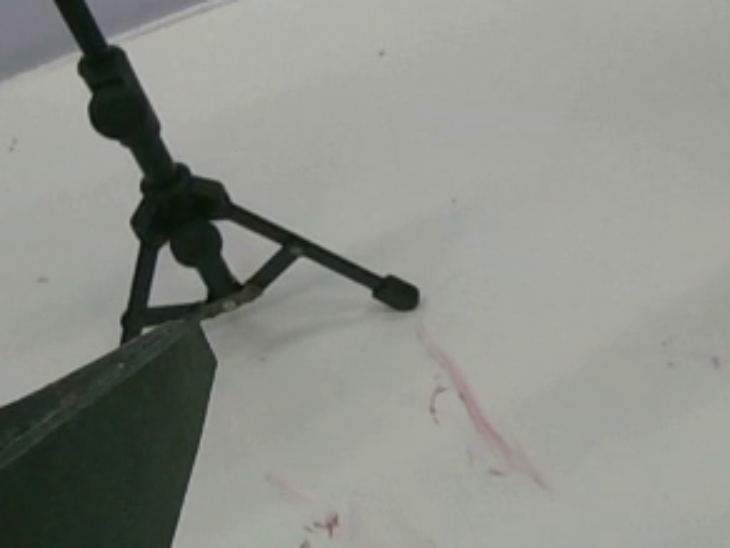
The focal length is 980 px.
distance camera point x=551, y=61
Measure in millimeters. 599
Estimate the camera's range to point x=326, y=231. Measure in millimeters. 546
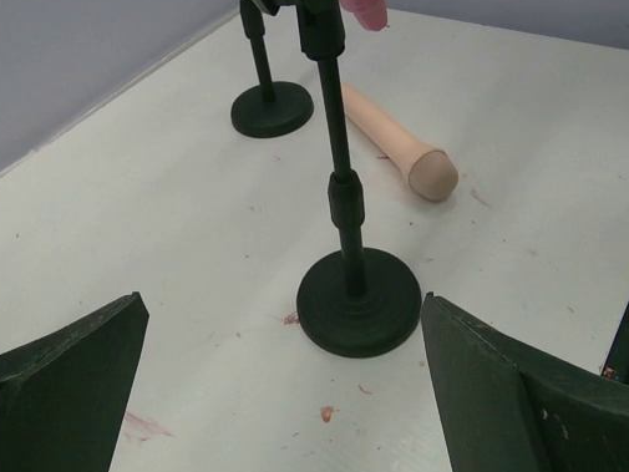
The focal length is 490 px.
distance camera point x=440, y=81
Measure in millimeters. 654
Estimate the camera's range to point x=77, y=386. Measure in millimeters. 104
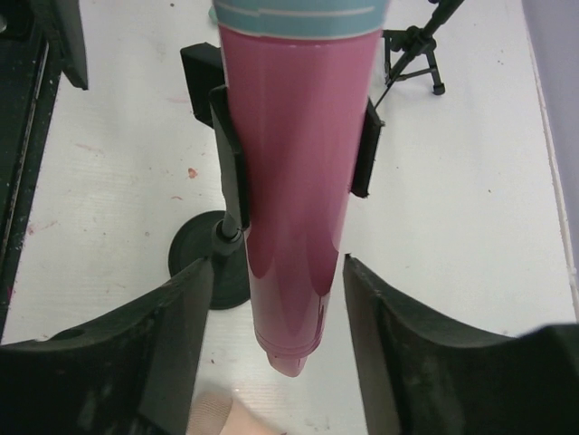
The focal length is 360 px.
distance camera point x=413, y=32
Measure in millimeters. 430
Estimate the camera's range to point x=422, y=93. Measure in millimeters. 533
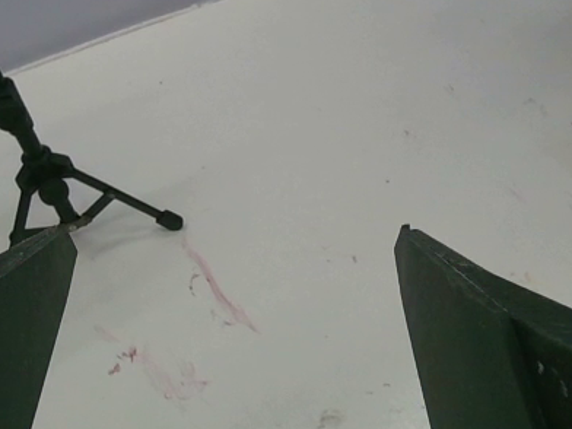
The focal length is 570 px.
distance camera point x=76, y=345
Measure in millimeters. 428
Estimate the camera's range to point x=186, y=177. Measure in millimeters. 534
